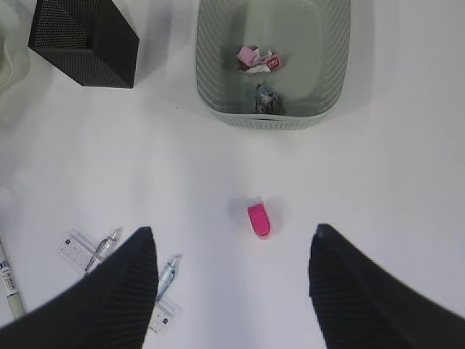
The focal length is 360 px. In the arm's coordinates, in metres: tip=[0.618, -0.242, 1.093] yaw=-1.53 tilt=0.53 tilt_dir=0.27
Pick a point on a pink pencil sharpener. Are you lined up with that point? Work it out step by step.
Pink pencil sharpener: at (259, 220)
Where the gripper would land: (259, 205)
Gap right in the picture ≈ 0.001 m
Gap up in the picture ≈ -0.015 m
Picture right, in the arm's axes = (cos(yaw), sin(yaw)) = (cos(-1.53), sin(-1.53)) = (0.041, -0.999)
Picture up, in the arm's axes = (-sin(yaw), cos(yaw)) = (0.999, 0.041)
Move = gap right × picture right + gap up × picture up = 0.001 × (0.041, -0.999) + (-0.015) × (0.999, 0.041) = (-0.015, -0.002) m
Goal = tip + move = (0.618, -0.242) + (-0.015, -0.002) = (0.603, -0.244) m
Distance to move = √((-0.015)² + (-0.002)²) = 0.015 m
Lined up (within 0.02 m)? 0.015 < 0.02, so yes
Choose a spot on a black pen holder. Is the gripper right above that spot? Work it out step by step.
Black pen holder: at (83, 40)
Where the gripper would land: (259, 205)
Gap right in the picture ≈ -0.228 m
Gap up in the picture ≈ 0.216 m
Picture right, in the arm's axes = (cos(yaw), sin(yaw)) = (cos(-1.53), sin(-1.53)) = (0.041, -0.999)
Picture up, in the arm's axes = (-sin(yaw), cos(yaw)) = (0.999, 0.041)
Move = gap right × picture right + gap up × picture up = -0.228 × (0.041, -0.999) + 0.216 × (0.999, 0.041) = (0.206, 0.237) m
Goal = tip + move = (0.618, -0.242) + (0.206, 0.237) = (0.824, -0.005) m
Distance to move = √(0.206² + 0.237²) = 0.314 m
Lined up (within 0.02 m)? 0.314 ≥ 0.02, so no
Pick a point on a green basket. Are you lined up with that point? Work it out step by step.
Green basket: at (211, 87)
Where the gripper would land: (259, 205)
Gap right in the picture ≈ -0.055 m
Gap up in the picture ≈ 0.140 m
Picture right, in the arm's axes = (cos(yaw), sin(yaw)) = (cos(-1.53), sin(-1.53)) = (0.041, -0.999)
Picture up, in the arm's axes = (-sin(yaw), cos(yaw)) = (0.999, 0.041)
Move = gap right × picture right + gap up × picture up = -0.055 × (0.041, -0.999) + 0.140 × (0.999, 0.041) = (0.138, 0.061) m
Goal = tip + move = (0.618, -0.242) + (0.138, 0.061) = (0.756, -0.181) m
Distance to move = √(0.138² + 0.061²) = 0.151 m
Lined up (within 0.02 m)? 0.151 ≥ 0.02, so no
